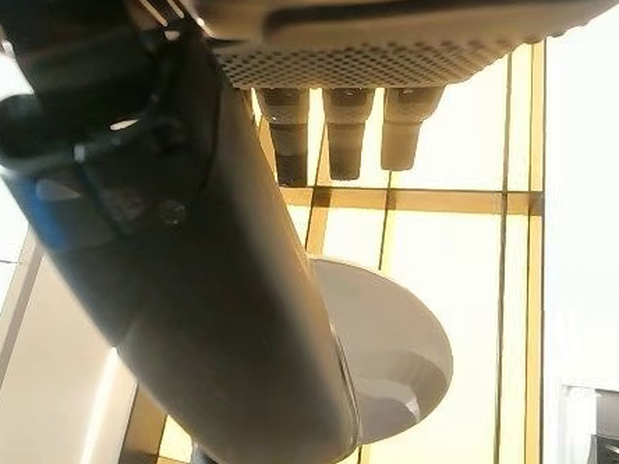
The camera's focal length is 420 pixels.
Q: Find the depth of point (64, 6). Measure in cm.
A: about 5.3 cm
Q: Distance, point (209, 336) to point (593, 14)? Measure in cm.
A: about 7.3 cm
Q: Straight-line distance, point (246, 112) to point (276, 438)? Measure in cm.
A: about 6.0 cm
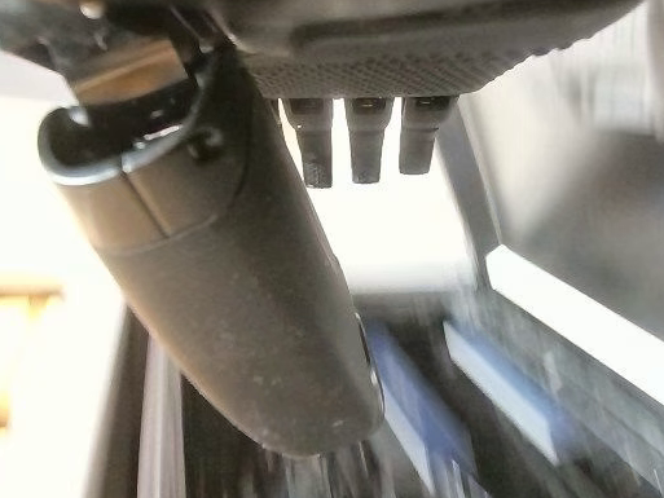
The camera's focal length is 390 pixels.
Q: Find the depth of point (289, 263). Measure in cm.
A: about 6.5 cm
Q: Distance, point (289, 263) to point (86, 47)? Measure in cm.
A: about 3.8 cm
Q: Straight-line distance, point (121, 176) to point (206, 91)? Measure in cm.
A: about 1.5 cm
